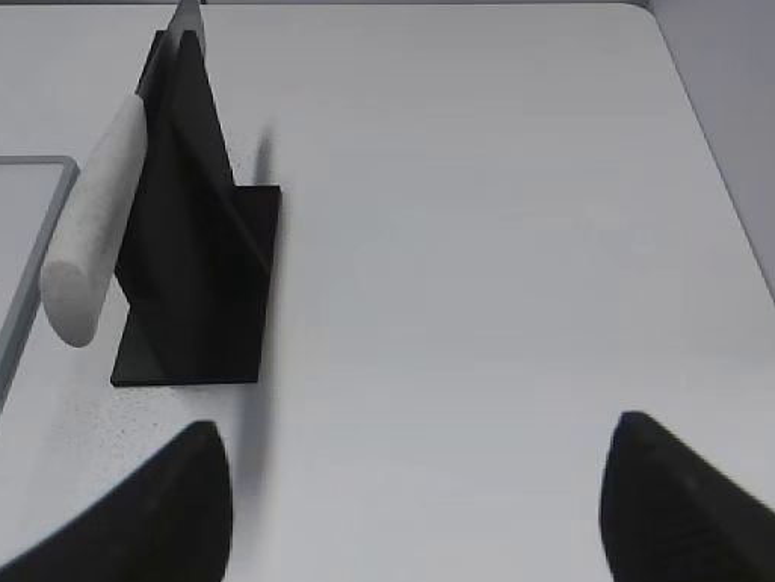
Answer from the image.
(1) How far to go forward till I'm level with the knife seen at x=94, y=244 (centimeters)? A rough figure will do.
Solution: 16 centimeters
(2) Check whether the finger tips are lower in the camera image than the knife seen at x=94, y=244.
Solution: yes
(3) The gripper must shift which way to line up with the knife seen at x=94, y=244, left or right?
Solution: left
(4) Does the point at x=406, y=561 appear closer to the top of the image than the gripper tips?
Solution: no
